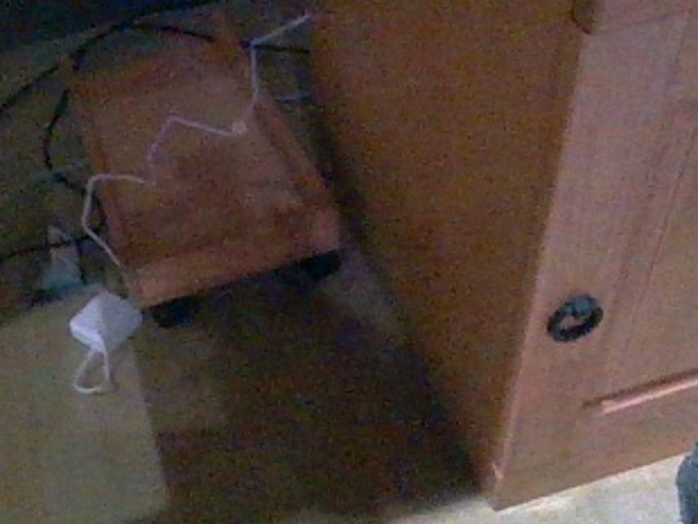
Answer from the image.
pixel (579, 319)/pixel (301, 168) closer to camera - pixel (579, 319)
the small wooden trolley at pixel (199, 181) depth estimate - 99.1 cm
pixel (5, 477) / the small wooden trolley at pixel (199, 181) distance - 37.7 cm
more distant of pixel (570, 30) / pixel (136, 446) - pixel (136, 446)
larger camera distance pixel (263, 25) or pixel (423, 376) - pixel (263, 25)
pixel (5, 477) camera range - 87.8 cm
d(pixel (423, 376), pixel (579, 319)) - 31.5 cm
